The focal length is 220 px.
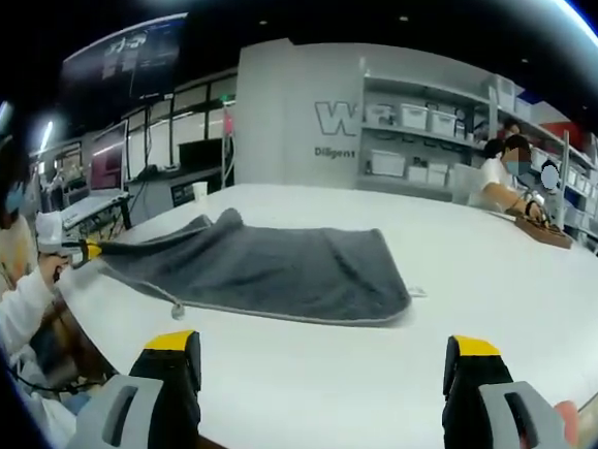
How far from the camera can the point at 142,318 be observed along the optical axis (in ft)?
0.84

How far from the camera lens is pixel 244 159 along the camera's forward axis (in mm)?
2883

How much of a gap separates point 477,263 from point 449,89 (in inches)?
87.67

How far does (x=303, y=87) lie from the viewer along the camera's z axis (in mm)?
2505

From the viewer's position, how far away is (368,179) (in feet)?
7.33

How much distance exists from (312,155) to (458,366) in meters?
2.93

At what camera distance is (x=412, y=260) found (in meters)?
0.44

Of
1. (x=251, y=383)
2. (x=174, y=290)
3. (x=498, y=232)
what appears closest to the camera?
(x=251, y=383)

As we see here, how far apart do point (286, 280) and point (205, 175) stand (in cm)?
255.8

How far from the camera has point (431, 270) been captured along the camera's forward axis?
1.289 ft

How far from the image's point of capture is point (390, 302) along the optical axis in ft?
0.95

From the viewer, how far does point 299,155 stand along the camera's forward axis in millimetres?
2856

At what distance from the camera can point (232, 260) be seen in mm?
433

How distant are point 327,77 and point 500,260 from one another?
2.87 metres

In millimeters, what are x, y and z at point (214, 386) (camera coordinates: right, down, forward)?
(-96, 171, 174)

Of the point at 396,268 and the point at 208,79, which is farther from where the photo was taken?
the point at 208,79

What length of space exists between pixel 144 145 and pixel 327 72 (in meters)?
4.26

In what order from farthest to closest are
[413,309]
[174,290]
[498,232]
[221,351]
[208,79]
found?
[208,79], [498,232], [174,290], [413,309], [221,351]

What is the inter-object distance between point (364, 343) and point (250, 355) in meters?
0.14

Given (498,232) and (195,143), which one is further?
(195,143)

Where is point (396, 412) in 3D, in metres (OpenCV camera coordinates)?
(0.092, 0.186, 0.139)

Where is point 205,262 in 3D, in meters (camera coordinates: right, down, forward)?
(-0.197, 0.077, 0.421)
